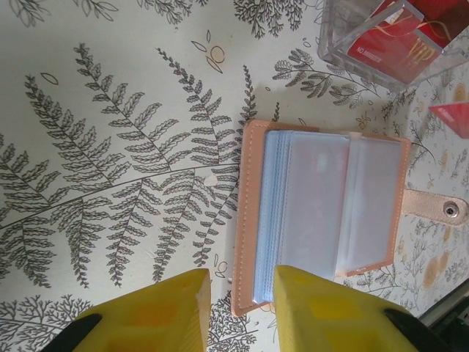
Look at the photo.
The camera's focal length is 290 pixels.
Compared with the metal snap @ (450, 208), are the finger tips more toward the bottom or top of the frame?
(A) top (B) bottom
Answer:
(B)
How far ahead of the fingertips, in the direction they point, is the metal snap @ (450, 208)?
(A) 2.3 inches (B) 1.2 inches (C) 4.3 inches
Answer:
(C)
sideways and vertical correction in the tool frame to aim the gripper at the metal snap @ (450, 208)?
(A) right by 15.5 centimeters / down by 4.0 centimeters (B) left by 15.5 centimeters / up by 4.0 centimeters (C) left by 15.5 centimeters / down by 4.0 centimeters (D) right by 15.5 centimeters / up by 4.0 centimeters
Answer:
(A)
